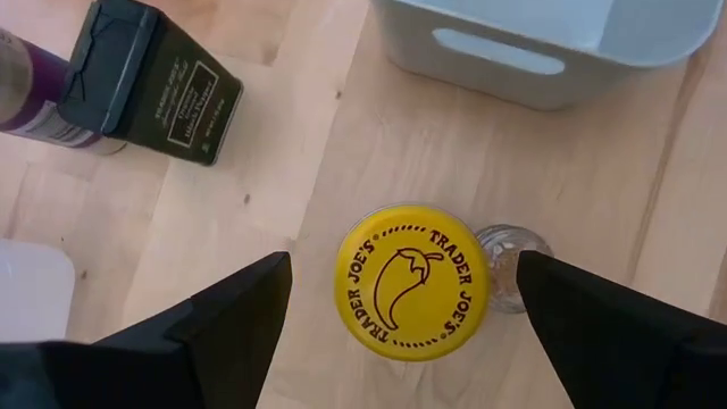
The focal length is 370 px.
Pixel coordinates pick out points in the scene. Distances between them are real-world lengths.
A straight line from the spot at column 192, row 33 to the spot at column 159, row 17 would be 0.09 metres long.
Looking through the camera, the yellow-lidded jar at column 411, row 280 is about 0.11 metres away.
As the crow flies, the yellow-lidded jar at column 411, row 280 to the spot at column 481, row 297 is 0.02 metres.
